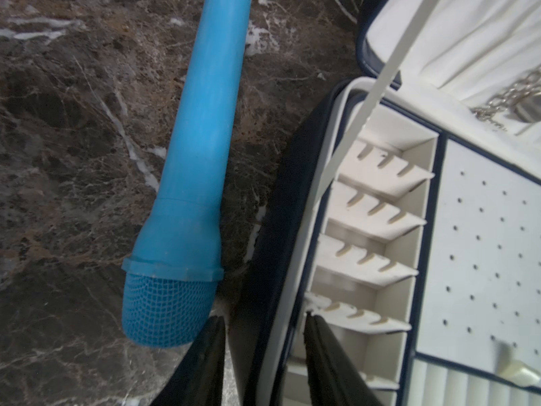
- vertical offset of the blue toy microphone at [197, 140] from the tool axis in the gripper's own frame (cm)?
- up by 5.8 centimeters
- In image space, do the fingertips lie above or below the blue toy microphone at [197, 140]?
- below
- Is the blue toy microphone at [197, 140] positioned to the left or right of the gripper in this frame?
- left
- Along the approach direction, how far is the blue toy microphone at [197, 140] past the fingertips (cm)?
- 6.1 centimeters
